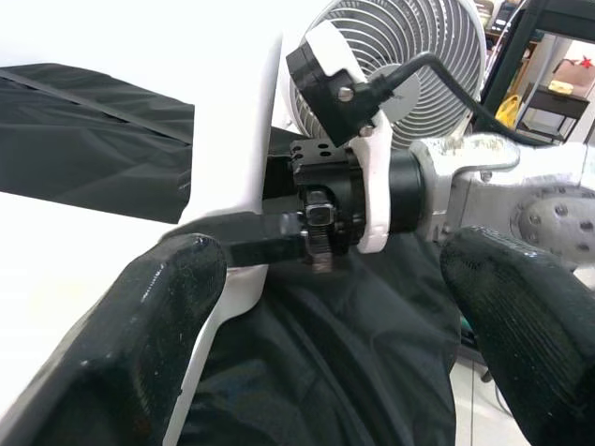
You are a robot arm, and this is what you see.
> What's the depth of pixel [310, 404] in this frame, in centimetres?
Somewhere near 17.6 cm.
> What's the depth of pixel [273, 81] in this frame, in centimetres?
Somewhere near 17.4 cm.
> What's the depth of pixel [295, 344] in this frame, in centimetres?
Somewhere near 20.3 cm.
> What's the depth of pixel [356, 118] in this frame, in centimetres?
Somewhere near 15.9 cm.
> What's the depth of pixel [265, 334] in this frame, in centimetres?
Somewhere near 20.5 cm.
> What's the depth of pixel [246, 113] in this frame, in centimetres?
Somewhere near 17.4 cm.
